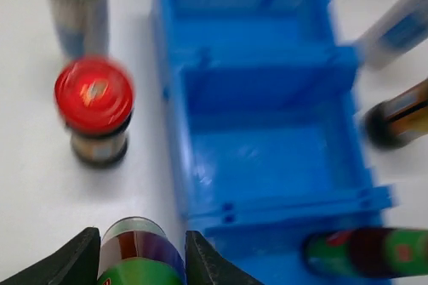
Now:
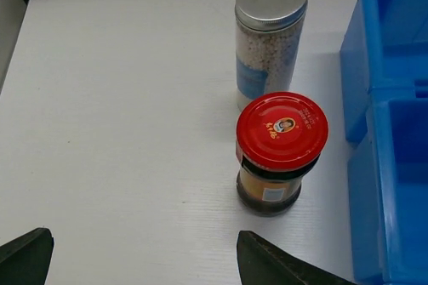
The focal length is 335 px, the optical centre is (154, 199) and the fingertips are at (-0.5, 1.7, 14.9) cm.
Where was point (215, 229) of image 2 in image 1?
[58, 189]
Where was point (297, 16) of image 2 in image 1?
out of view
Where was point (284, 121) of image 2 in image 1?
[95, 87]
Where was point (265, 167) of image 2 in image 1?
[84, 130]
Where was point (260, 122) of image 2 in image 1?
[74, 88]
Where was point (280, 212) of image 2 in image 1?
[114, 165]
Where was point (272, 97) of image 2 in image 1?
[81, 65]
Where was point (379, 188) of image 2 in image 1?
[178, 141]
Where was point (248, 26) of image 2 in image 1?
out of view
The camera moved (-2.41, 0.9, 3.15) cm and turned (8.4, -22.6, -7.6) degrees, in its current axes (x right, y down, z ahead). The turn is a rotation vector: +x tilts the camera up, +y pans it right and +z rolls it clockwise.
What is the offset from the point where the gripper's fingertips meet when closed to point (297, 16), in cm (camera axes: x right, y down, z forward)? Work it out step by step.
Same point in image 1: out of view, so can't triangulate
Estimated depth ≈ 26.8 cm
Right of the camera ≈ 11.6 cm
Down from the camera ≈ -14.9 cm
Offset = (right, down, depth) - fingertips = (11.6, -14.9, 26.8) - (-0.5, 1.7, 14.9) = (12.1, -16.6, 11.9) cm
Is that point where the fingertips would close? no
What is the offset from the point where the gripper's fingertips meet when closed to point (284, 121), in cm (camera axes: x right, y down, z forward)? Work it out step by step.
Same point in image 1: (95, 87)
Lens distortion: small
With the camera's turn undone = (95, 87) rotated by (-8.4, 22.6, 7.6) degrees = (240, 141)
Disparity in x = 240 - 284 = -44 px
Pixels from centre = 240 - 154 = 86 px
Depth = (focal length * move right - pixels from centre * move ahead) / disparity = (335 * (-2.41) - 86 * 3.15) / (-44) = (-807.35 - 270.9) / (-44) = -1078.25 / (-44) = 24.5 cm
Right of the camera = (x - centre x) * depth / focal length = (284 - 154) * 24.5 / 335 = 9.5 cm
Down from the camera = (y - centre y) * depth / focal length = (121 - 199) * 24.5 / 335 = -5.7 cm
Offset = (right, down, depth) - fingertips = (9.5, -5.7, 24.5) - (-0.5, 1.7, 14.9) = (10.0, -7.4, 9.6) cm
Is that point where the fingertips would close? no
